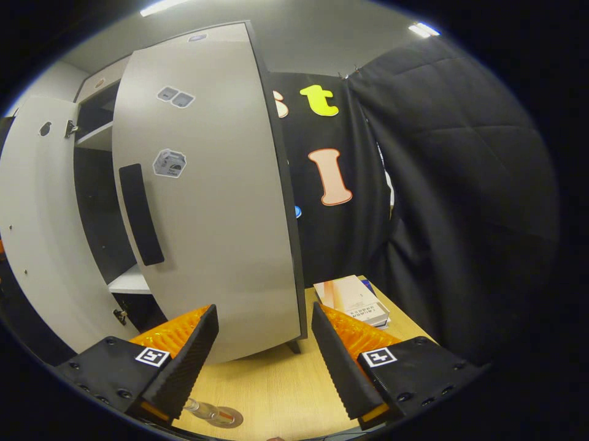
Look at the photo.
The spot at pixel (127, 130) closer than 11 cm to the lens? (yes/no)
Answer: no
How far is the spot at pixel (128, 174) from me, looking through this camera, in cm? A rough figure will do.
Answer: It's about 16 cm away.
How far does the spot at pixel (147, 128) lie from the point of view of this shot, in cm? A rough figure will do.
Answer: Roughly 18 cm from the viewpoint.
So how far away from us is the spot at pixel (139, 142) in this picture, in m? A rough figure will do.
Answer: That's 0.18 m.
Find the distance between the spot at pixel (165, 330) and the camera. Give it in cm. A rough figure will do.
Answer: It's 8 cm away.
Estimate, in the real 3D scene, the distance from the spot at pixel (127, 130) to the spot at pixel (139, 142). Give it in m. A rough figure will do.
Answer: Roughly 0.03 m.
